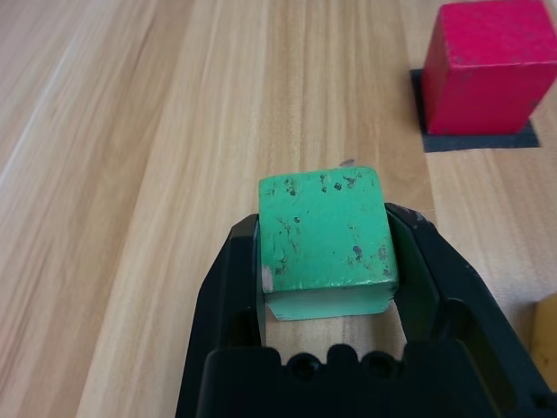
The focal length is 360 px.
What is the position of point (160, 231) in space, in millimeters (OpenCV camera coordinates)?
(-55, 11, 165)

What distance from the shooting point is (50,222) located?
0.577 ft

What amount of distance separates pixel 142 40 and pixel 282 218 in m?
0.199

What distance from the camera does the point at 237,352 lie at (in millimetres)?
64

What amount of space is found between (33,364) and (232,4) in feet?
0.790

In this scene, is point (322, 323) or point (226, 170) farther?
point (226, 170)

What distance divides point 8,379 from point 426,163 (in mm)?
197

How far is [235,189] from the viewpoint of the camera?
171 mm

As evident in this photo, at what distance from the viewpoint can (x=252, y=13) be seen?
0.238m

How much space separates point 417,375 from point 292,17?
0.230 m

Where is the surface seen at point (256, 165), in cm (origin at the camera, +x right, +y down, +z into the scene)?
(-1.1, -2.2, 17.7)

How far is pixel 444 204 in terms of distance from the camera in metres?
0.153

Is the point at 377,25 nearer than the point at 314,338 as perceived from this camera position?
No

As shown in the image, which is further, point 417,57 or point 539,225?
point 417,57

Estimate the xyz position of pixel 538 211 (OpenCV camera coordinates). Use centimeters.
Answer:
(10.6, 0.1, 14.4)

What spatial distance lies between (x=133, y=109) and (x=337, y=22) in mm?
136

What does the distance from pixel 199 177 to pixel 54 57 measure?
0.166 meters

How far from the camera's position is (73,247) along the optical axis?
16.7 centimetres

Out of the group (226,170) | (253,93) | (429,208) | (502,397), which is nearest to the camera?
(502,397)

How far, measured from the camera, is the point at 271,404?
0.055m

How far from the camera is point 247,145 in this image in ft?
0.604

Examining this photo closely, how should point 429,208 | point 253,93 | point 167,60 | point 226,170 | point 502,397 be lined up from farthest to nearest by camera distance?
point 167,60 > point 253,93 > point 226,170 > point 429,208 > point 502,397

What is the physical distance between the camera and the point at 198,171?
180 millimetres
